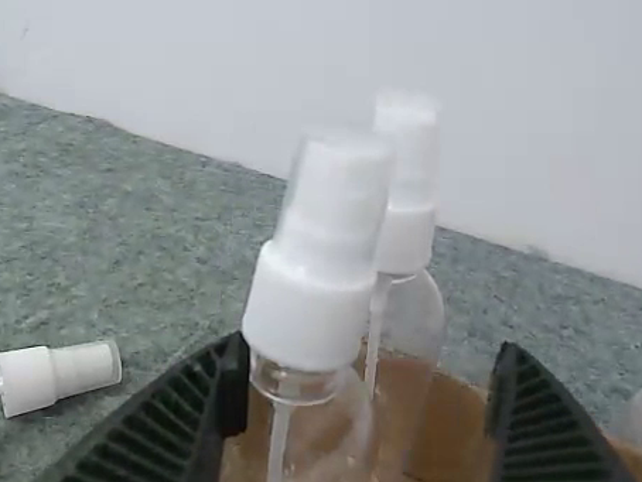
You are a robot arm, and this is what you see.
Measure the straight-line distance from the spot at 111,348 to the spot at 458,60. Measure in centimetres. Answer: 23.0 cm
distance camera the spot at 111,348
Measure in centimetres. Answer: 26.2 cm
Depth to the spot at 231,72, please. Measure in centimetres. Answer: 39.9 cm
